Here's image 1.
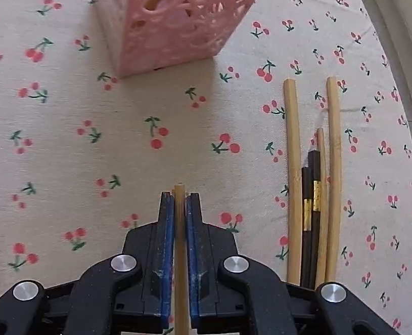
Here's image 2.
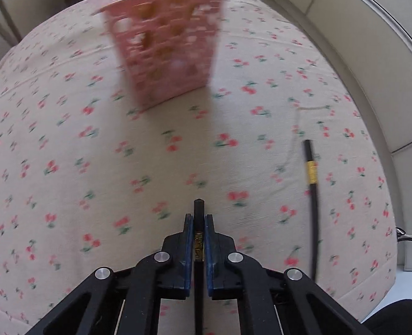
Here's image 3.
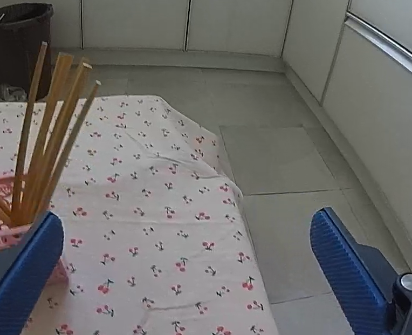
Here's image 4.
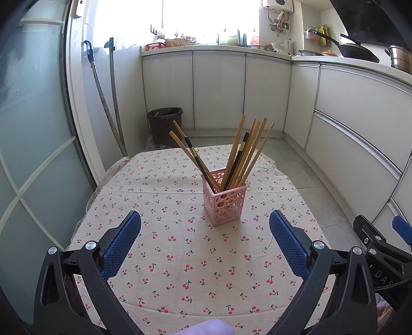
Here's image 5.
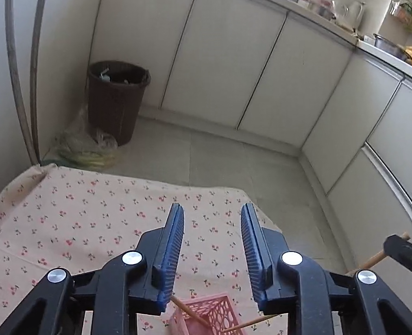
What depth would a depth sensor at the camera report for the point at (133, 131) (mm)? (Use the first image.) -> 167 mm
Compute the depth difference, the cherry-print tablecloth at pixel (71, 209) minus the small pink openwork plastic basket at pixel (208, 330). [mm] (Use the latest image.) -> 94 mm
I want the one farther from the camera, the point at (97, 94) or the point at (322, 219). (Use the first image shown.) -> the point at (322, 219)
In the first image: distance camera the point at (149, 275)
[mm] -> 79 mm
